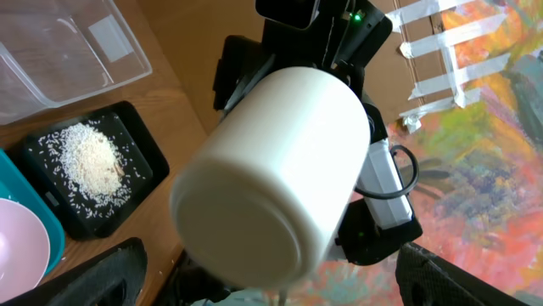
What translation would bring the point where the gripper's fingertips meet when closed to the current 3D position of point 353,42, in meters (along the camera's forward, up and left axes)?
(0.157, 0.136, -0.075)

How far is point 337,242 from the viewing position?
46.8 cm

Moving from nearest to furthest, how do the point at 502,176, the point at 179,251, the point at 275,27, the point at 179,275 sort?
the point at 275,27
the point at 179,275
the point at 179,251
the point at 502,176

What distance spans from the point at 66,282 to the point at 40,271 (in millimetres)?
364

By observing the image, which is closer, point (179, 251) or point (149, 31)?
point (179, 251)

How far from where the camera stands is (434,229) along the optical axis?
1.216 metres

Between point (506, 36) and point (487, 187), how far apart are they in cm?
58.2

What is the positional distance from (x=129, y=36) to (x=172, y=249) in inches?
18.79

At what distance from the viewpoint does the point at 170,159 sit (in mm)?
746

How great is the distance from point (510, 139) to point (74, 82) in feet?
4.638

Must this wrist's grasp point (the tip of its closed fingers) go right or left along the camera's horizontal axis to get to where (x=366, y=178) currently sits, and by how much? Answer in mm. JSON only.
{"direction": "right", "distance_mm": 126}

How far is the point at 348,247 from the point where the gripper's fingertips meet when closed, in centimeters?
39.9

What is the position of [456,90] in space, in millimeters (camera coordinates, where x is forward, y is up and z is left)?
(999, 232, -672)

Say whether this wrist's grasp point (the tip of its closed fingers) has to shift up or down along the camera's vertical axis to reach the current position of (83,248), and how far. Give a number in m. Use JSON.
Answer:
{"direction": "down", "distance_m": 0.114}

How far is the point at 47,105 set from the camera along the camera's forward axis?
0.347 meters

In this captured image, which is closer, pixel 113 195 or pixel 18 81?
pixel 18 81

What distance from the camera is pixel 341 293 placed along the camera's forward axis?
53.51 inches

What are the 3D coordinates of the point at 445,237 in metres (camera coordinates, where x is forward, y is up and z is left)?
(1.222, -0.372, -0.776)

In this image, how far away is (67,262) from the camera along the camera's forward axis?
0.397m

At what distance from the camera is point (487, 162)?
109.7cm

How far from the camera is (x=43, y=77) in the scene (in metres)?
0.467

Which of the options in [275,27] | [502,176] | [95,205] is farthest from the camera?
[502,176]

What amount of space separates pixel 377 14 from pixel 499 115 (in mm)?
1097

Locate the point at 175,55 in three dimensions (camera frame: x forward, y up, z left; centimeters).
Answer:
(95.3, 34.1, 33.7)

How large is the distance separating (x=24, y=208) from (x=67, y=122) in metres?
0.203

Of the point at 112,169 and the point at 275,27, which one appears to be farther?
the point at 112,169

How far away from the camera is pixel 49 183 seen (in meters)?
0.386
